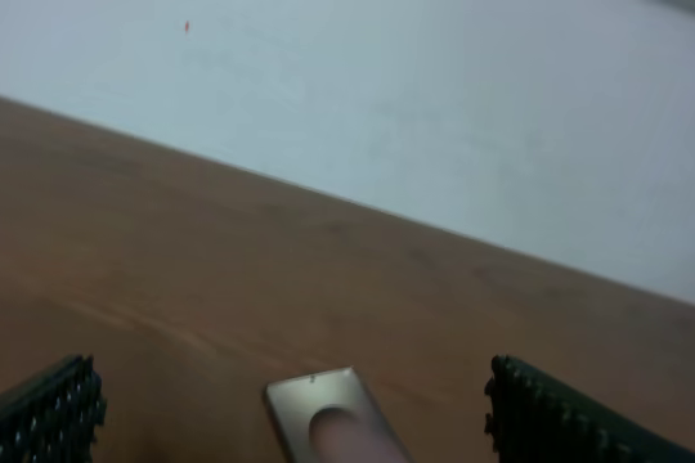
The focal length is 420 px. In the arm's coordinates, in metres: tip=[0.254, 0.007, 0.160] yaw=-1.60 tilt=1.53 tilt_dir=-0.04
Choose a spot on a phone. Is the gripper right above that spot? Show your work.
Phone: at (333, 430)
Spot straight below the gripper: below the picture
Offset right in the picture ≈ 0.070 m
Offset up in the picture ≈ 0.110 m
Picture right, in the arm's axes = (cos(yaw), sin(yaw)) = (cos(-1.60), sin(-1.60)) = (-0.029, -1.000)
Picture up, in the arm's axes = (-sin(yaw), cos(yaw)) = (1.000, -0.029)
Move = offset right * picture right + offset up * picture up = 0.070 * (-0.029, -1.000) + 0.110 * (1.000, -0.029) = (0.108, -0.073) m
Target = tip + move = (0.254, 0.007) + (0.108, -0.073) = (0.362, -0.066) m
Length of the move = sqrt(0.108^2 + (-0.073)^2) = 0.130 m
Lined up (within 0.02 m)? 0.130 >= 0.02, so no
